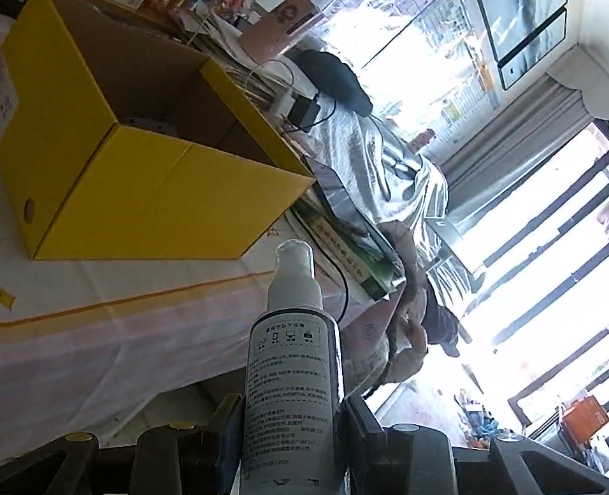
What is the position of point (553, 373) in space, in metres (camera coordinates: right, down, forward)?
(2.209, 1.059, 3.678)

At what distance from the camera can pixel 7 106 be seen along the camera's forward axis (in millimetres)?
314

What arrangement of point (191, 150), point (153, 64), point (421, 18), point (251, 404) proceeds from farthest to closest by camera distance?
point (421, 18)
point (153, 64)
point (191, 150)
point (251, 404)

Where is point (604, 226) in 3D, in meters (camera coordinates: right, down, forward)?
(2.545, -0.237, 3.477)

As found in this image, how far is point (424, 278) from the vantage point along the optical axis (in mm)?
1411

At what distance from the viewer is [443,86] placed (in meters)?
2.489

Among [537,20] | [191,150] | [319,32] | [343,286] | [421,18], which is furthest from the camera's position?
[537,20]

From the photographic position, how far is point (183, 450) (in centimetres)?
9.2

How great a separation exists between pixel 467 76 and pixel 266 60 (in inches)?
82.93

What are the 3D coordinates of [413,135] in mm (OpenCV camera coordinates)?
(653, -680, 2764)

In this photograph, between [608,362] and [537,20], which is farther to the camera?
[608,362]

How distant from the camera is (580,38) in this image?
10.176ft

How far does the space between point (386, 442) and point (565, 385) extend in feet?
14.312

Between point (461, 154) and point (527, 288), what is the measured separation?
1.289 meters

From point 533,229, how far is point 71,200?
4.087 meters

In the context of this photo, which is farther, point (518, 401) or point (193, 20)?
point (518, 401)

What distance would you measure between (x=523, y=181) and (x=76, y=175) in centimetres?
408.4

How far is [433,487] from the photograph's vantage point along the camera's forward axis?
73mm

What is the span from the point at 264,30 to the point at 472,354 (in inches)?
144.51

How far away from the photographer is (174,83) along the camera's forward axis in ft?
1.657

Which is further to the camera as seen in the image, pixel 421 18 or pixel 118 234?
pixel 421 18

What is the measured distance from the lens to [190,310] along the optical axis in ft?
1.225

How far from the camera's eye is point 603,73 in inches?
124.28
